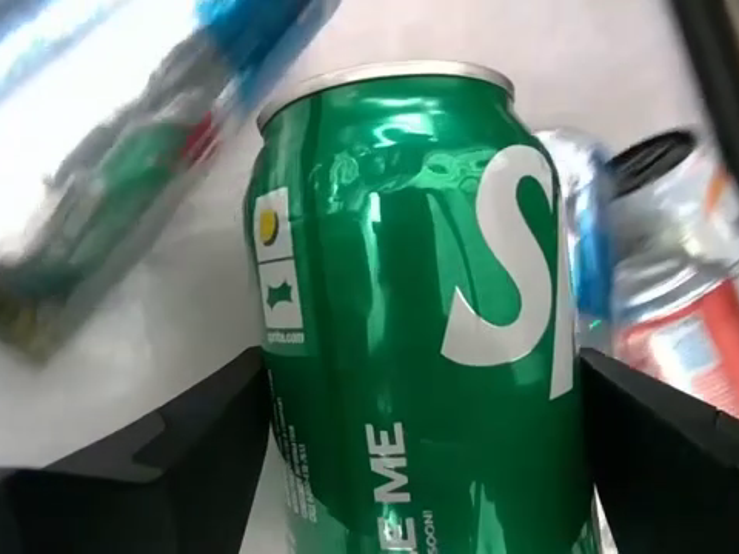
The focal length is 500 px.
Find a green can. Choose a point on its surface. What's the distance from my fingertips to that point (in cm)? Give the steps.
Where the fingertips would meet: pixel (409, 368), depth: about 11.0 cm
Green can: pixel (421, 293), depth: about 7.1 cm
Ahead = object depth - fingertip depth = 7.1 - 11.0 = -3.9 cm
Right of the fingertips: about -0.2 cm
Down from the fingertips: about -1.7 cm
Straight-line distance = sqrt(ahead^2 + right^2 + down^2) = sqrt((-3.9)^2 + (-0.2)^2 + (-1.7)^2) = 4.3 cm
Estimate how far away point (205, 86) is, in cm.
9.4
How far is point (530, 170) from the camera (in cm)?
7.7
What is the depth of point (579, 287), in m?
0.152
